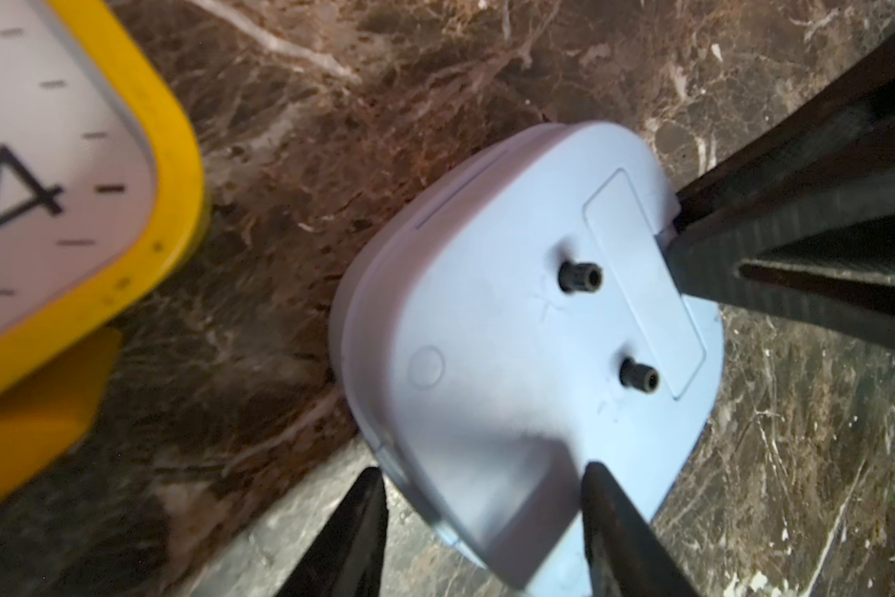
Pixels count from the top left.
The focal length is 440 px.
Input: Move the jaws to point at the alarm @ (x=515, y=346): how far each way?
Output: Right 0.7 centimetres and up 3.1 centimetres
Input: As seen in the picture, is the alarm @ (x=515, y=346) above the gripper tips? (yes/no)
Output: Yes
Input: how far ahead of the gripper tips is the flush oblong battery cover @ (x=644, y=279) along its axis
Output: 3.0 centimetres
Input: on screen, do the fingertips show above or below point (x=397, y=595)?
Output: Above
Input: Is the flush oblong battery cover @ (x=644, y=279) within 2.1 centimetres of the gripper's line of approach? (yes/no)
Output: No
